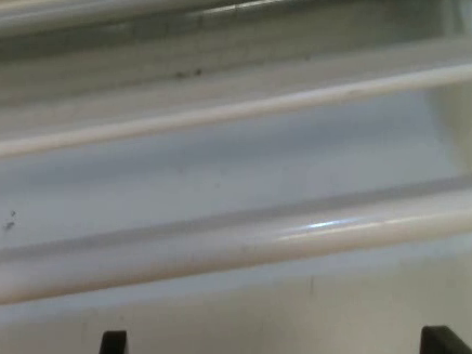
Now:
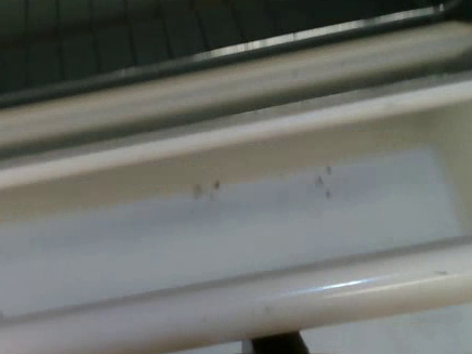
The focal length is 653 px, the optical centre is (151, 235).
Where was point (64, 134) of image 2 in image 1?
[50, 22]
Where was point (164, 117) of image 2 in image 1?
[147, 7]
